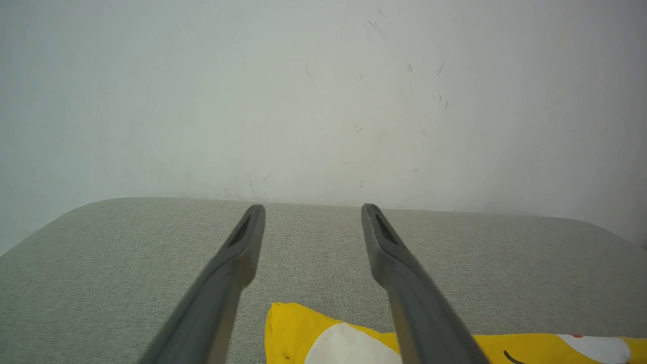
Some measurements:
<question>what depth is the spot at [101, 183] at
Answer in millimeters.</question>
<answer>566mm.</answer>
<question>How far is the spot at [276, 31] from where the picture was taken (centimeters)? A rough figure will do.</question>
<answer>46cm.</answer>
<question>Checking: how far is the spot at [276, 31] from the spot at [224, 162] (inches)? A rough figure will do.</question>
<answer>12in.</answer>
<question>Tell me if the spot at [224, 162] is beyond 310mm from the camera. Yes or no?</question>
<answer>Yes.</answer>
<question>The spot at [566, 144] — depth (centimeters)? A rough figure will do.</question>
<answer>58cm.</answer>
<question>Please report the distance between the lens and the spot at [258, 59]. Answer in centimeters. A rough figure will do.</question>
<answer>48cm.</answer>
